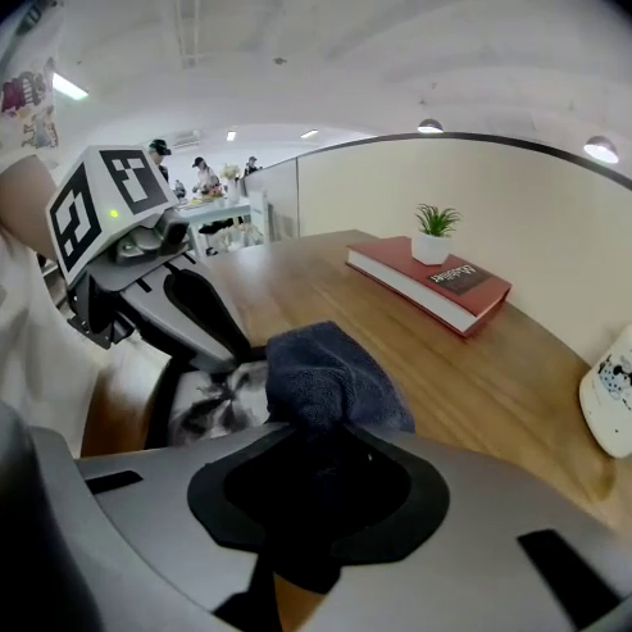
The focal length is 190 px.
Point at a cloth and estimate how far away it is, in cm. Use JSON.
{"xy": [326, 372], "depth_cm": 11.4}
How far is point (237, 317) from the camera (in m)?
0.181
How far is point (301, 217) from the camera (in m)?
0.895
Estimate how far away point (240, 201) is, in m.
1.376
